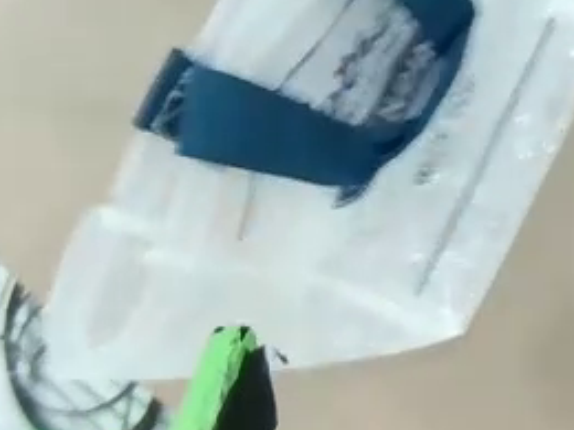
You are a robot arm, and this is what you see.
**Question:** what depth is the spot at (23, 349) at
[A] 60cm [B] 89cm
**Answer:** [B]

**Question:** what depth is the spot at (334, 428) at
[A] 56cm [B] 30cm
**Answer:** [A]

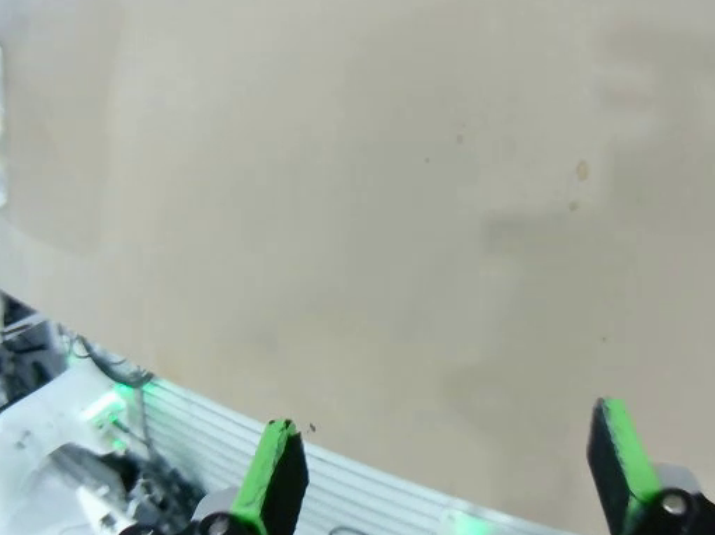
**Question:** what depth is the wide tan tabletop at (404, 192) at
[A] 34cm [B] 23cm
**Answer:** [A]

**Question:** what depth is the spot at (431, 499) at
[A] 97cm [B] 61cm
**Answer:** [B]

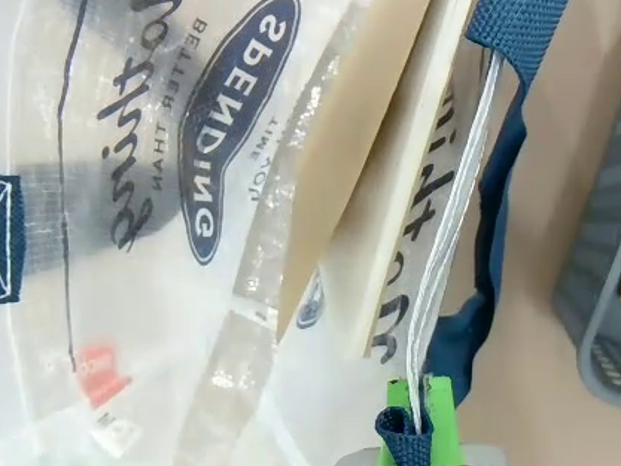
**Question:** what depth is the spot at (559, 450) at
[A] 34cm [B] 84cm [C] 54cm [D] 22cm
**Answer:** [A]

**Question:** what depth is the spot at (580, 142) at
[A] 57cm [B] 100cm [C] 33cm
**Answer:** [C]

